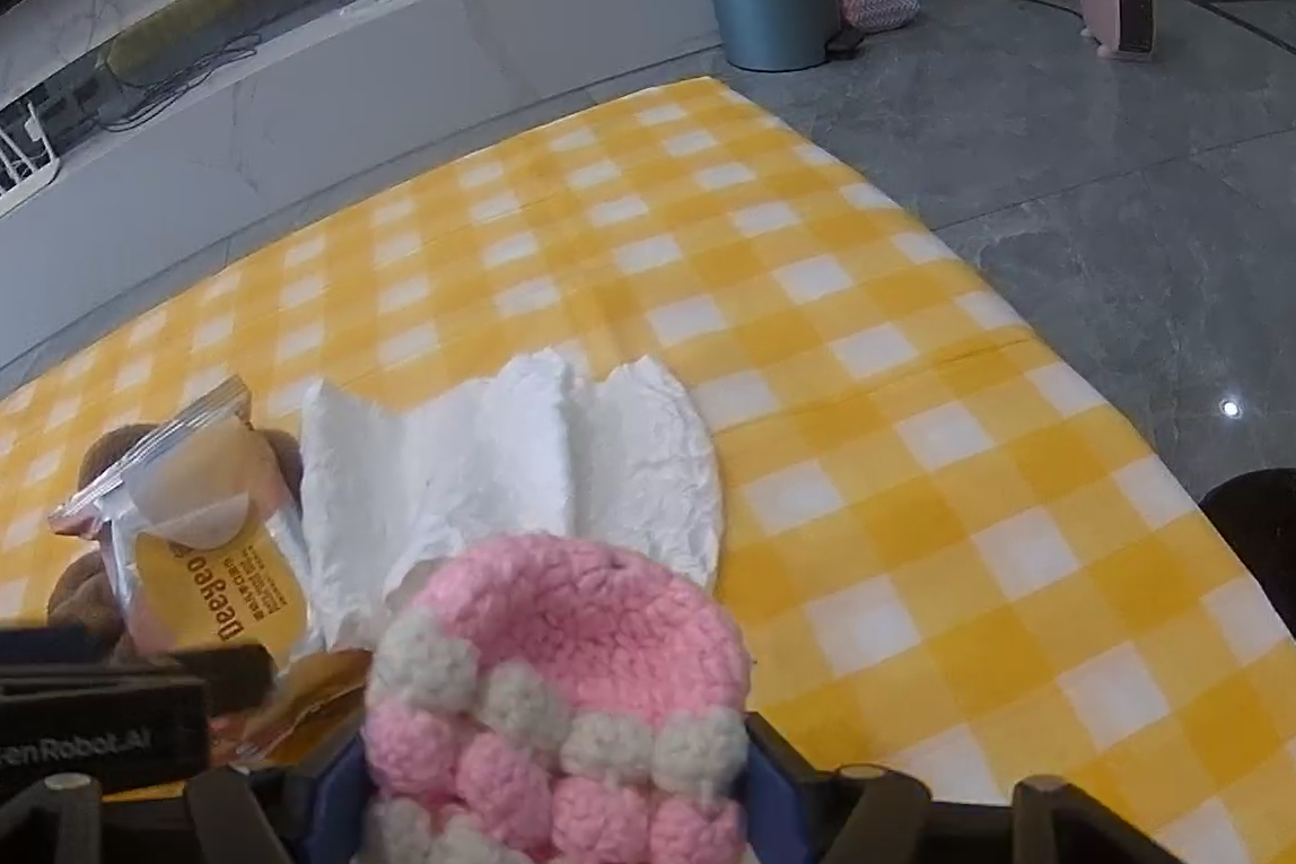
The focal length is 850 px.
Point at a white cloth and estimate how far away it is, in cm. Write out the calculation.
Location: (531, 447)
Opposite edges: (304, 520), (716, 462)
Size in the image = sqrt((716 - 304)**2 + (520 - 462)**2) = 416 px
Physical size ~ 15.0 cm
Distance = focal length * physical size / size in the image = 850 * 15.0 / 416 = 30.6 cm
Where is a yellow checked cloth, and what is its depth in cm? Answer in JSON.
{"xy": [970, 585], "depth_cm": 25.7}
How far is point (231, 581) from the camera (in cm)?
27.6
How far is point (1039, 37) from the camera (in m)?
1.384
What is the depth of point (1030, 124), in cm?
117.8
